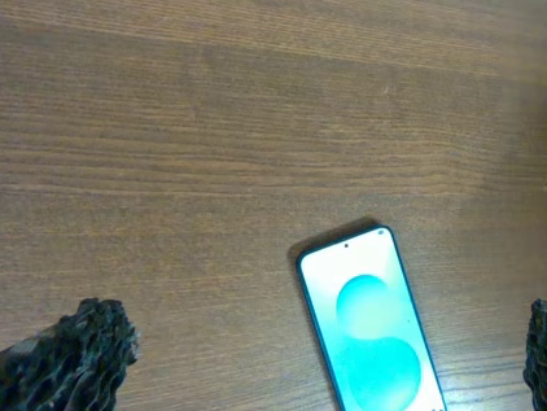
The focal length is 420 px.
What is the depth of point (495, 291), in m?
0.351
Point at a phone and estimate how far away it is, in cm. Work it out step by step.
Position in the image: (366, 319)
Opposite edges: (322, 346), (417, 316)
Apparent span = sqrt((417 - 322)^2 + (346 - 316)^2) = 100 px
Real span ≈ 7.4 cm
Distance from the camera = focal length * real span / apparent span = 420 * 7.4 / 100 = 31.1 cm
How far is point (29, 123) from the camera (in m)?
0.248
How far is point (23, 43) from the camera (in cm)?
25.2
